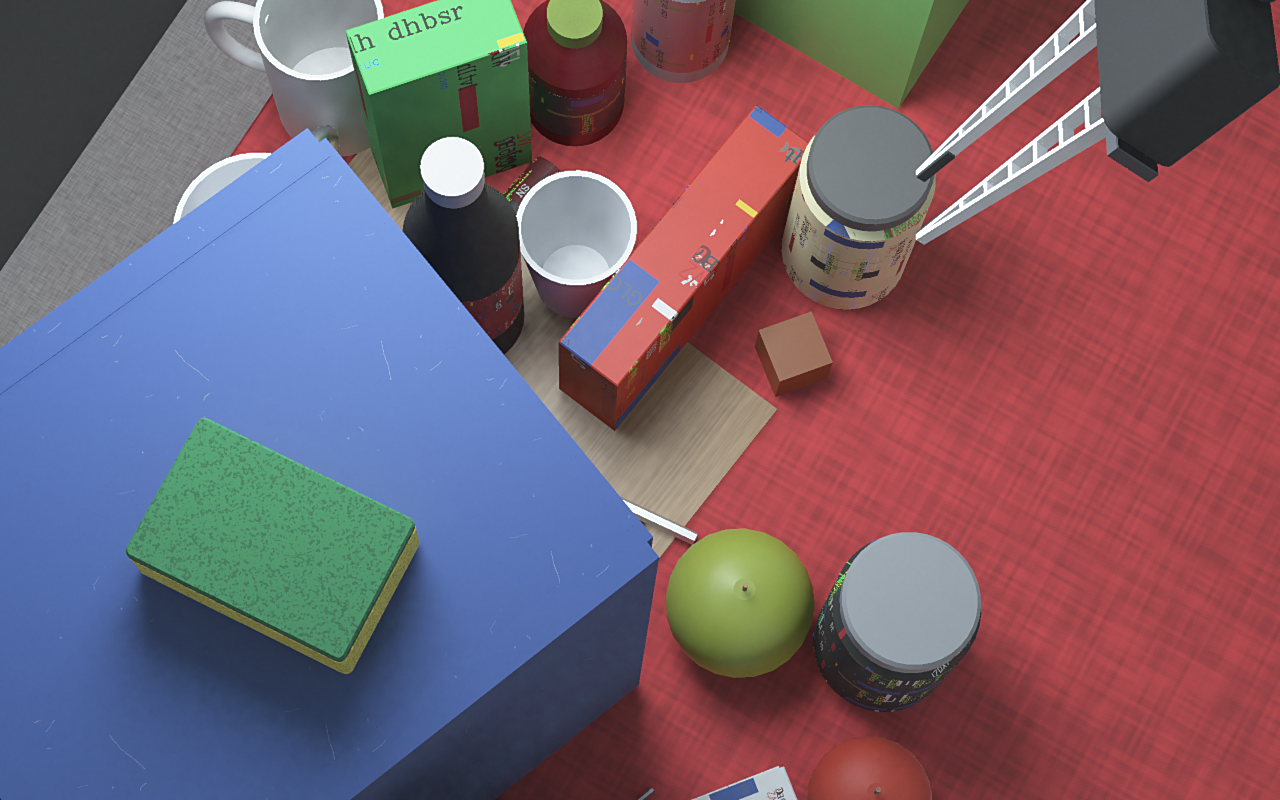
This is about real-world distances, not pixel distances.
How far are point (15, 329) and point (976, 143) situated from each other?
0.923m

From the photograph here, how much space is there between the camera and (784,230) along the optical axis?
1.388 metres

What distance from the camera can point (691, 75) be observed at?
141.9cm

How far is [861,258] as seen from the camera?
4.269 ft

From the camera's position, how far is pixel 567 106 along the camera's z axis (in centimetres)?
135.8

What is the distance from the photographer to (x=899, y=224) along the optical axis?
4.163ft

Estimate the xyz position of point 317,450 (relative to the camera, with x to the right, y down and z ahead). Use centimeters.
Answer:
(-13.5, 2.1, 102.0)

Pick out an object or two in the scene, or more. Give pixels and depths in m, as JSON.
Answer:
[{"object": "sponge", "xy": [274, 545], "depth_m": 0.971}, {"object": "box", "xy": [681, 269], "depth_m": 1.297}]

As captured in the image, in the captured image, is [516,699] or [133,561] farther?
[516,699]

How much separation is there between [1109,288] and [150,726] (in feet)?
2.149

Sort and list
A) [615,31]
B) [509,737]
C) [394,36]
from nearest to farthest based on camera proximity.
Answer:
[509,737] → [394,36] → [615,31]

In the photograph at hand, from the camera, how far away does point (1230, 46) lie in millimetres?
897

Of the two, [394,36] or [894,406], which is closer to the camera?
[394,36]

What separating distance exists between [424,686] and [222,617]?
8.8 centimetres

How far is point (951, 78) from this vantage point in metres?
1.433

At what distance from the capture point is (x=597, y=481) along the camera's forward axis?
1019 millimetres

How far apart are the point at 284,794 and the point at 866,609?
35.1 centimetres

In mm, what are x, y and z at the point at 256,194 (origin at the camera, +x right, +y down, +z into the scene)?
(-165, -89, 1050)
